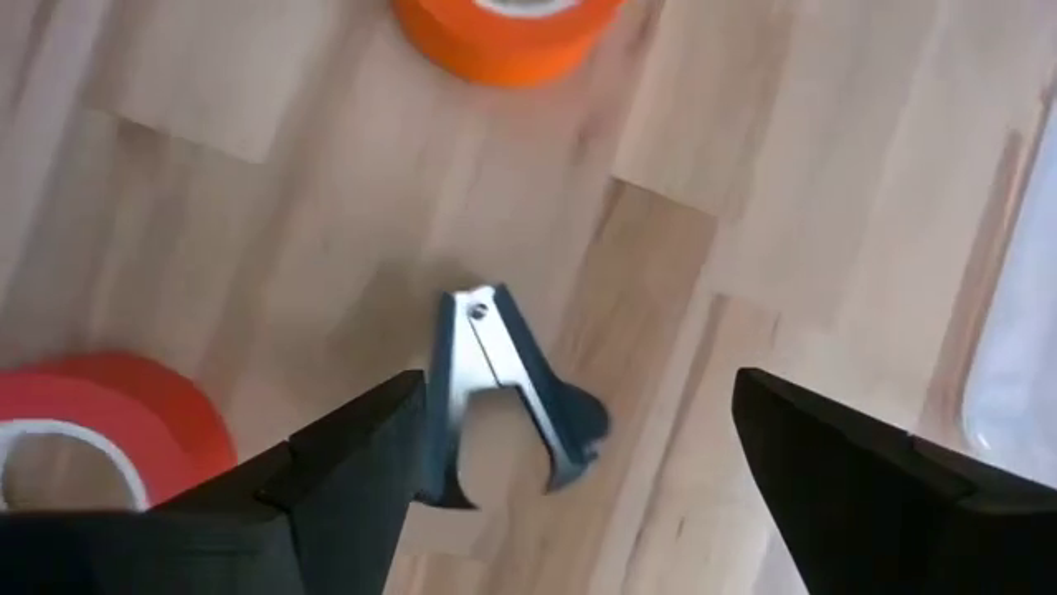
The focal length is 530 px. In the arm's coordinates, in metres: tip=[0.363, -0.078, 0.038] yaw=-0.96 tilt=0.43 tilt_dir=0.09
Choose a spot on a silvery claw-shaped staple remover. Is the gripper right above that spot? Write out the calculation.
Silvery claw-shaped staple remover: pixel (483, 352)
Going straight down, the gripper lands at: (551, 373)
Error right in the picture ≈ -0.017 m
Error up in the picture ≈ 0.005 m
Picture right, in the arm's axes = (cos(yaw), sin(yaw)) = (cos(-0.96), sin(-0.96)) = (0.574, -0.819)
Picture up, in the arm's axes = (-sin(yaw), cos(yaw)) = (0.819, 0.574)
Move = error right × picture right + error up × picture up = -0.017 × (0.574, -0.819) + 0.005 × (0.819, 0.574) = (-0.006, 0.017) m
Target = tip + move = (0.363, -0.078) + (-0.006, 0.017) = (0.357, -0.061) m
Length of the move = √((-0.006)² + 0.017²) = 0.018 m
Lined up (within 0.02 m)? 0.018 < 0.02, so yes
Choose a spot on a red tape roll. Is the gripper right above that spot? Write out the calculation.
Red tape roll: pixel (91, 433)
Going straight down, the gripper lands at: (551, 373)
Error right in the picture ≈ -0.101 m
Error up in the picture ≈ -0.010 m
Picture right, in the arm's axes = (cos(yaw), sin(yaw)) = (cos(-0.96), sin(-0.96)) = (0.574, -0.819)
Picture up, in the arm's axes = (-sin(yaw), cos(yaw)) = (0.819, 0.574)
Move = error right × picture right + error up × picture up = -0.101 × (0.574, -0.819) + (-0.010) × (0.819, 0.574) = (-0.066, 0.077) m
Target = tip + move = (0.363, -0.078) + (-0.066, 0.077) = (0.297, -0.001) m
Length of the move = √((-0.066)² + 0.077²) = 0.101 m
Lined up (within 0.02 m)? 0.101 ≥ 0.02, so no
